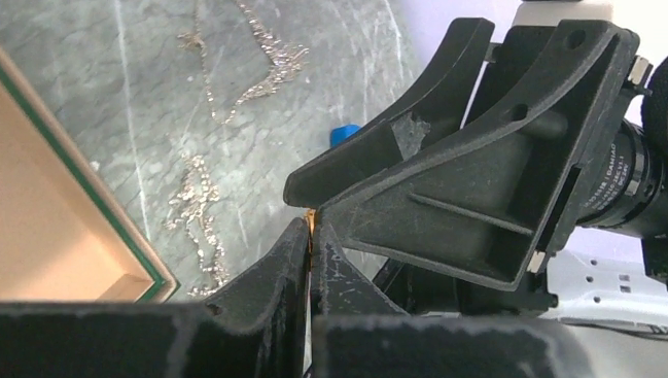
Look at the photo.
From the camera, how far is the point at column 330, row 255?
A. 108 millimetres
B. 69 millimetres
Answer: A
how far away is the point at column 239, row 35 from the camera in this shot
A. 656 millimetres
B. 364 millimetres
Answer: B
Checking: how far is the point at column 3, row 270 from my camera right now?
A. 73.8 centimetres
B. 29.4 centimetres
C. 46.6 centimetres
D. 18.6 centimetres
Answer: D
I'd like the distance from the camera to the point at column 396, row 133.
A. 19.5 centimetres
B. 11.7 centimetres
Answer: A
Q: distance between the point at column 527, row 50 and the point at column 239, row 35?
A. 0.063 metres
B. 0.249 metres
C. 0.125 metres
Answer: B
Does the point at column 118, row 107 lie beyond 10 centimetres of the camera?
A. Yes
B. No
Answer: A
